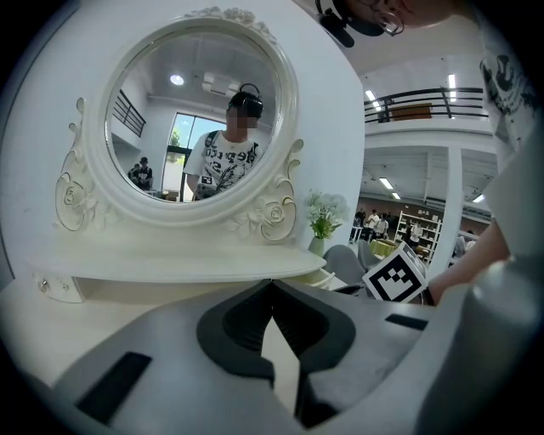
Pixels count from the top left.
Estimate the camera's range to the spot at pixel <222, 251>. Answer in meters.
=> Close to 0.298 meters.
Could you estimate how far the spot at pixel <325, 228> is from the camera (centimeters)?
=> 37.3 centimeters from the camera.
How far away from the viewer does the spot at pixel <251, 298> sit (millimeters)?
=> 75 millimeters from the camera.
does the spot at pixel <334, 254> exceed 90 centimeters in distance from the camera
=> no
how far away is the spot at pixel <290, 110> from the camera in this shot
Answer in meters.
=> Around 0.285 meters.
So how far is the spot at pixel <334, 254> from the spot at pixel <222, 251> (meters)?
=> Roughly 0.560 meters.
